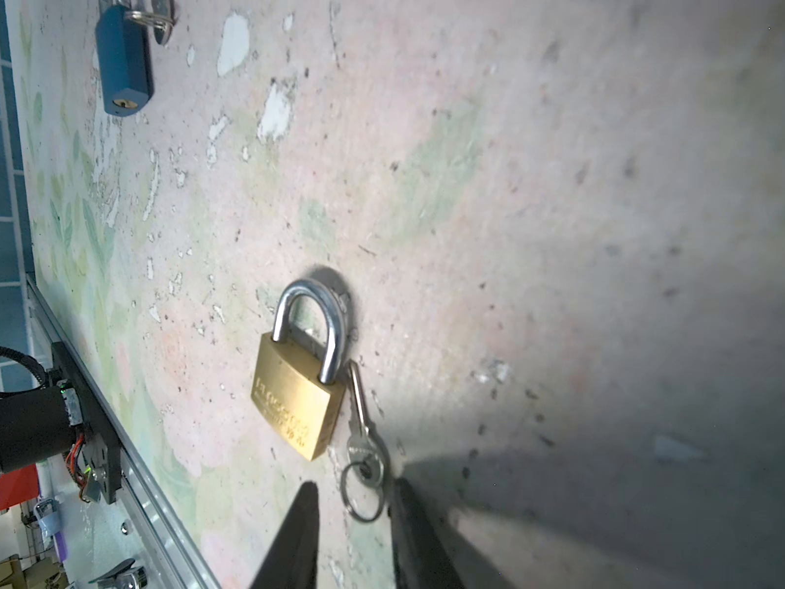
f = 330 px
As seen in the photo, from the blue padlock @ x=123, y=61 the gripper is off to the right.
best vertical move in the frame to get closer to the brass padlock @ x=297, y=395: up
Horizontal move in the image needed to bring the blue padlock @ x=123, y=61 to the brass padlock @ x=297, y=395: right.
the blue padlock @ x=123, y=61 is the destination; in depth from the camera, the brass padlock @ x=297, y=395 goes farther
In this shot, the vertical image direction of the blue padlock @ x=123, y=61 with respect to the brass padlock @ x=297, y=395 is up.
